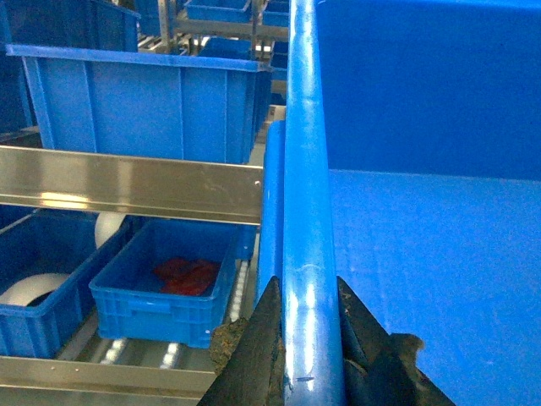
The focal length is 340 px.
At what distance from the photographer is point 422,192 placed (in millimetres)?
305

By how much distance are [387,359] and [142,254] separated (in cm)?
106.0

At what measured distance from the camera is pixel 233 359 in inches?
2.72

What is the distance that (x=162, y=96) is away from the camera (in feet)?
1.628

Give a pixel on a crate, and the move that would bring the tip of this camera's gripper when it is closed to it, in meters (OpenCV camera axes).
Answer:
[27, 326], offset (-0.554, 0.230, 0.642)

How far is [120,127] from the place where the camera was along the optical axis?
0.519 meters

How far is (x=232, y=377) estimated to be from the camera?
0.064 metres

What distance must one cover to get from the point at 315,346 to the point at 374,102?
22.1 cm

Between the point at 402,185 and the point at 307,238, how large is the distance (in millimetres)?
236

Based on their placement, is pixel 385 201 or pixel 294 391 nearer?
pixel 294 391

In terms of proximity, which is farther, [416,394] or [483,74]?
[483,74]

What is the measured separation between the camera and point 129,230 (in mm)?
1046

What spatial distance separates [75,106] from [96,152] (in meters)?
0.074

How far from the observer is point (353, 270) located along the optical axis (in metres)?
0.261

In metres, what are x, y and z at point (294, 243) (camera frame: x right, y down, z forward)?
(0.005, 0.009, 0.098)

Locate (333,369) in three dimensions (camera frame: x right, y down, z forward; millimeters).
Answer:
(12, 35, 76)

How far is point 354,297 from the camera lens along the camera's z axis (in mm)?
85

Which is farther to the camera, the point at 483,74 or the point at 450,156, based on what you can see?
the point at 450,156
